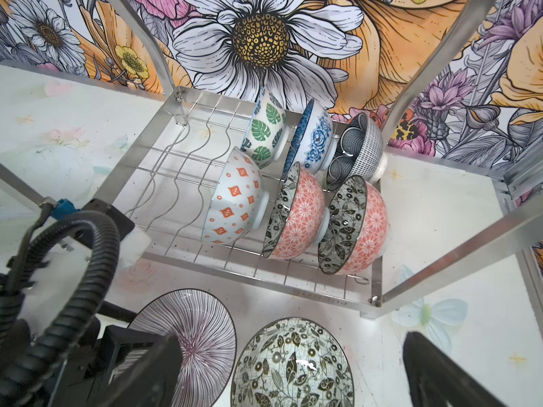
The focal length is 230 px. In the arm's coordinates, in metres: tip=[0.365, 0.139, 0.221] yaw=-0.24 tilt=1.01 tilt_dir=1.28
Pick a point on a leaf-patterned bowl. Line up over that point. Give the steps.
Leaf-patterned bowl: at (283, 373)
Going straight down, the gripper lands at: (277, 356)
Gap right in the picture ≈ 0.007 m
Gap up in the picture ≈ -0.015 m
Picture right, in the arm's axes = (cos(yaw), sin(yaw)) = (cos(-0.24), sin(-0.24)) = (0.971, -0.238)
Picture up, in the arm's axes = (-sin(yaw), cos(yaw)) = (0.238, 0.971)
Move = gap right × picture right + gap up × picture up = 0.007 × (0.971, -0.238) + (-0.015) × (0.238, 0.971) = (0.003, -0.016) m
New position = tip + move = (0.365, 0.139) + (0.003, -0.016) = (0.368, 0.123) m
Distance to move = √(0.003² + (-0.016)²) = 0.016 m
Lined up before moving (within 0.02 m)? 0.016 < 0.02, so yes
